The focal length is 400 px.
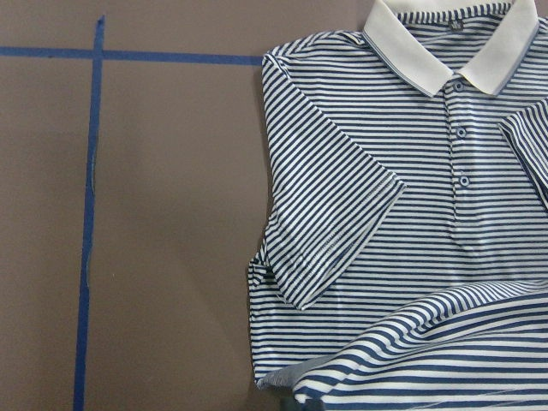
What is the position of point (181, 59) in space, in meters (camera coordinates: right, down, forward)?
(-0.098, -0.155, 0.416)

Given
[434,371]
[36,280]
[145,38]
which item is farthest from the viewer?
[145,38]

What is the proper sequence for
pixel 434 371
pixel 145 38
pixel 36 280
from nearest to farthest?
pixel 434 371, pixel 36 280, pixel 145 38

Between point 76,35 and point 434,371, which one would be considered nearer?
point 434,371

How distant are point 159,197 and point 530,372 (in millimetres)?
338

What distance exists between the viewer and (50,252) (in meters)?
0.394

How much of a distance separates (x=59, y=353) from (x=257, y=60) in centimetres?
35.5

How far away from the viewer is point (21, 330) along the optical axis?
387mm

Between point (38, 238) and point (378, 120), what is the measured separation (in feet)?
1.195

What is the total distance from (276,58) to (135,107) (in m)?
0.153

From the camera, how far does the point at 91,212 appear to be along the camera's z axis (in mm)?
399

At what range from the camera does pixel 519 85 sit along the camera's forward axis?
1.396 ft

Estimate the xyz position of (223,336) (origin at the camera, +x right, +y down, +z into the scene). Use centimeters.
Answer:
(-5.1, 12.8, 39.5)

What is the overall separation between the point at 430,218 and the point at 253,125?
20.6cm

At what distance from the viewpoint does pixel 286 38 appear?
1.391ft

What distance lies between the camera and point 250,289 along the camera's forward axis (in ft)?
1.301

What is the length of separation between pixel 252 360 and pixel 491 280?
0.836 feet

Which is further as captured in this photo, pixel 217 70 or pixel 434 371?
pixel 217 70

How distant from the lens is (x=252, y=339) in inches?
15.45

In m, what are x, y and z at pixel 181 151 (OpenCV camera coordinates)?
(-0.095, -0.058, 0.408)

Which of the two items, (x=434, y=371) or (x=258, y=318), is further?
(x=258, y=318)

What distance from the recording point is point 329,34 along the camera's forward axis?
420 millimetres

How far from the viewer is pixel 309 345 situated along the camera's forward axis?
0.392 metres
